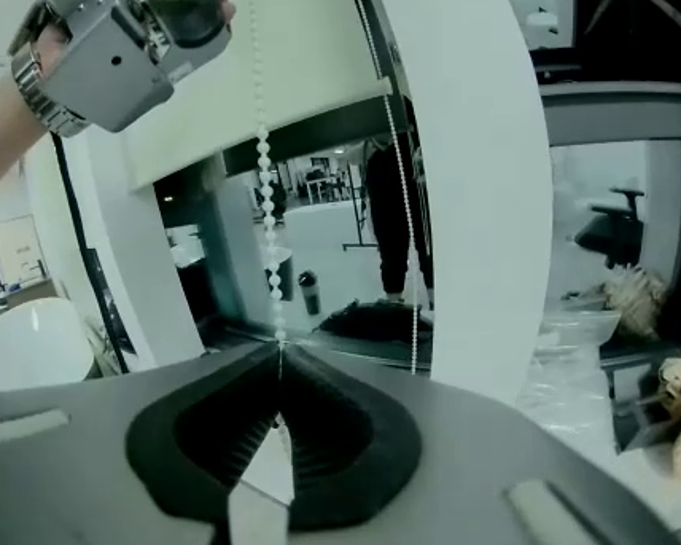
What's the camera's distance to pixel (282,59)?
27.0 cm
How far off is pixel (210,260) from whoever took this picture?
88.8 cm
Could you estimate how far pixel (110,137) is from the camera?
39.4 cm
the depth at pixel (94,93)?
8.1 cm
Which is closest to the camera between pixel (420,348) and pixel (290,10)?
pixel (290,10)
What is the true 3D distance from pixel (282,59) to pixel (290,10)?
8.6 cm
